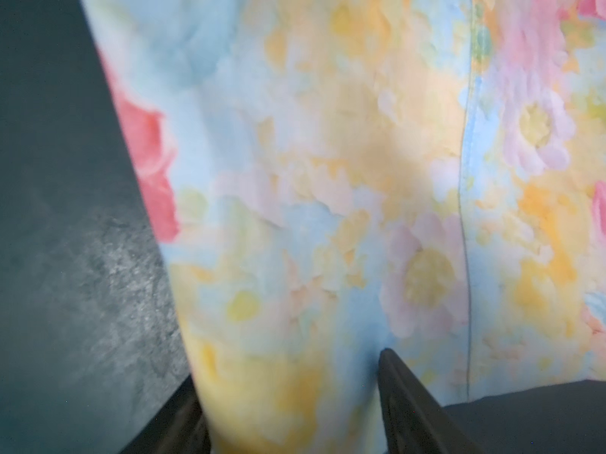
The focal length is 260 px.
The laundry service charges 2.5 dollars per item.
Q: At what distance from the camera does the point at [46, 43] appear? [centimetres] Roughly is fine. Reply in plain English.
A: I'd say 11 centimeters.
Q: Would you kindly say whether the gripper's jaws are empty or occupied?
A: Occupied
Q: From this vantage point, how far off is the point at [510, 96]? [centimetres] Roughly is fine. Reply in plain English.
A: The camera is 12 centimeters from the point at [510, 96].
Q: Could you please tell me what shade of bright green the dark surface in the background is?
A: The surface in the background is not bright green; it is dark grey.
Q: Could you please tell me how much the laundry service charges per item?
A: 2.5 dollars
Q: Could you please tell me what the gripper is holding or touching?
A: A floral fabric
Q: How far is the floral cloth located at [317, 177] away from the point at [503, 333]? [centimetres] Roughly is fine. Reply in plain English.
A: It comes to 11 centimeters.
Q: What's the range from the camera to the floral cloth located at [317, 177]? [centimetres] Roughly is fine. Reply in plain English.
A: Close to 9 centimeters.
